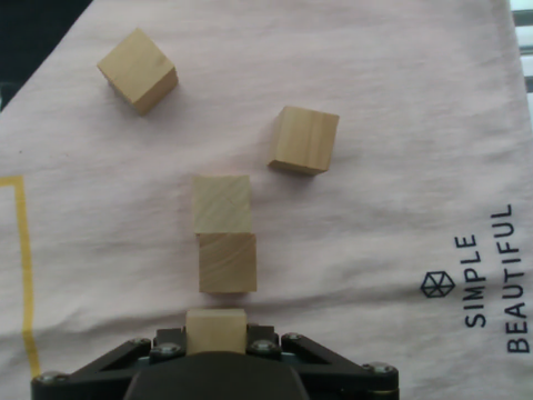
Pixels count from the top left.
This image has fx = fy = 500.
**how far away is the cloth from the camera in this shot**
29.2 centimetres

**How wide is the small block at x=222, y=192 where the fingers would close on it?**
2.9 centimetres

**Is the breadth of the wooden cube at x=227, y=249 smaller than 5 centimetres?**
yes

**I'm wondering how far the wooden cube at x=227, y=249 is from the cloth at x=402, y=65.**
14.9 centimetres

